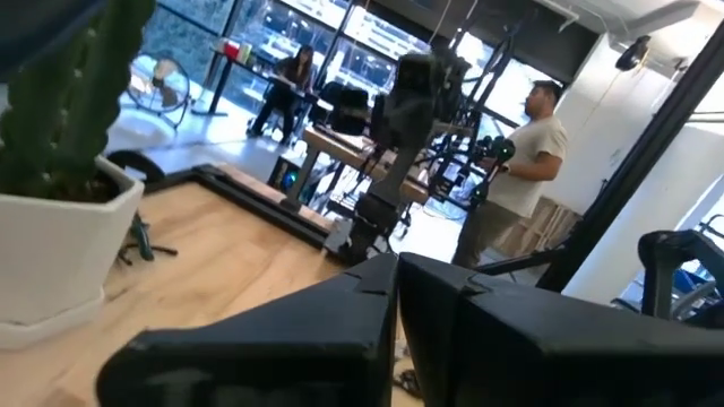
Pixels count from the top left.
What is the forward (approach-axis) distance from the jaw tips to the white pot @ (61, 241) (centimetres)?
16.4 centimetres
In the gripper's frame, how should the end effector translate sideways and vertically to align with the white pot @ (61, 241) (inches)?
left by 9.9 inches, down by 2.7 inches
